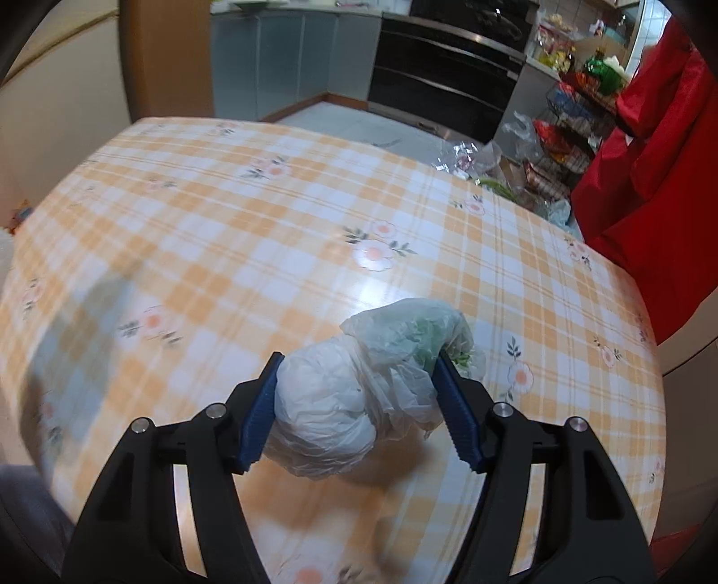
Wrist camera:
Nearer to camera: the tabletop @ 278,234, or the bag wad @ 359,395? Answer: The bag wad.
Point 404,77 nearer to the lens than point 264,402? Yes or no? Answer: No.
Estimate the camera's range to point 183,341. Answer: About 18.1 cm.
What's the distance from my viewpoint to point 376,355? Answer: About 10.4 cm.
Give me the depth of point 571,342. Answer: About 23.4 cm.
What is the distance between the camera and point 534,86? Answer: About 101.4 cm.
